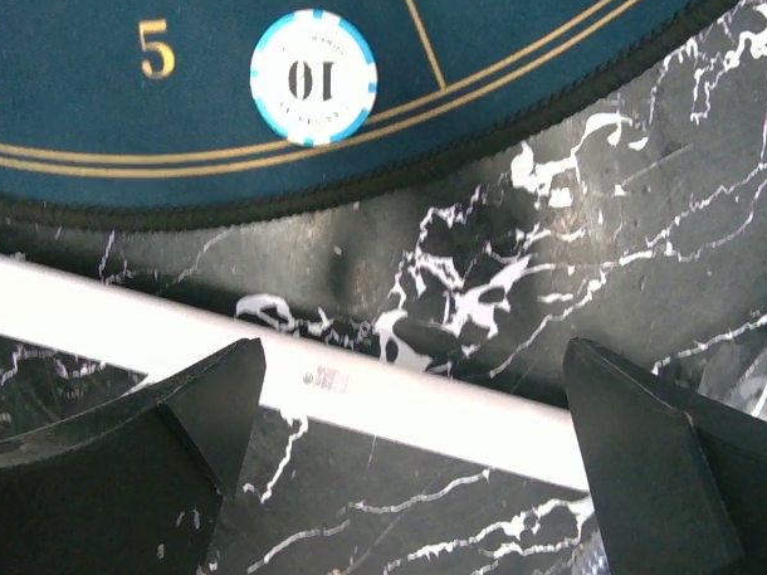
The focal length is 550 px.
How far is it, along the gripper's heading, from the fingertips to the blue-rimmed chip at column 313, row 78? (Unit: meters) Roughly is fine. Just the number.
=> 0.08
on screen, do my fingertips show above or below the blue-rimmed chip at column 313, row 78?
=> below
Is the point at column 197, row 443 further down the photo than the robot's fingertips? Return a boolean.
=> true
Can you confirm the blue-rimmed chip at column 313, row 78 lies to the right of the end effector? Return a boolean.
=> false
